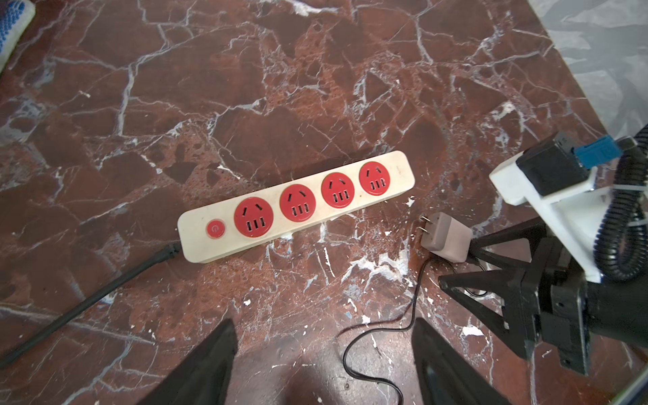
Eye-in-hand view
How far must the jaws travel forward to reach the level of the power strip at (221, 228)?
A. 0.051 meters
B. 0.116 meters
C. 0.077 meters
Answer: B.
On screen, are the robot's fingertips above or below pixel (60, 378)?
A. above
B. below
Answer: A.
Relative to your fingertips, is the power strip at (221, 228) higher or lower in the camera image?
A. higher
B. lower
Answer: A.
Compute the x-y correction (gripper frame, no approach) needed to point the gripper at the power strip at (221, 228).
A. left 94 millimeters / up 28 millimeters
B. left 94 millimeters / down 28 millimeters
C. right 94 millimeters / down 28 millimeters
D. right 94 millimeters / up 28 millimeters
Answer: B.
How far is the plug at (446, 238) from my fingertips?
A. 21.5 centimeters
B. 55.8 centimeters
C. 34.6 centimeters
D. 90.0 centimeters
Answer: A.
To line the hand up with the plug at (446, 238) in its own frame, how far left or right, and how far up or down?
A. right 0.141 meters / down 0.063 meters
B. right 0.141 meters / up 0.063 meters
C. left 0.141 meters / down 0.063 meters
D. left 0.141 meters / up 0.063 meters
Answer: A.
